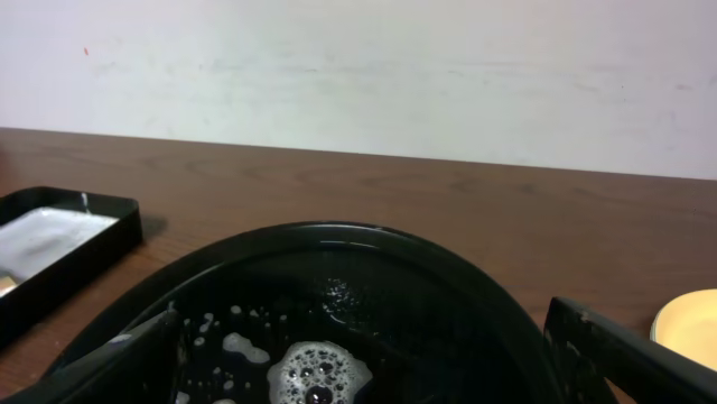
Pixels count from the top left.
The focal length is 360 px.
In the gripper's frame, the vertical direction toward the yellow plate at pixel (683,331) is down.
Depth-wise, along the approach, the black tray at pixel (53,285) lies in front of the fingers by 19.0 cm.
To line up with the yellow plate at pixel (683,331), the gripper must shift right.
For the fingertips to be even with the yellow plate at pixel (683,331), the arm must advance 14.1 cm.
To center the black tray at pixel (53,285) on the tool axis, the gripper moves 27.4 cm to the left and 13.4 cm down.
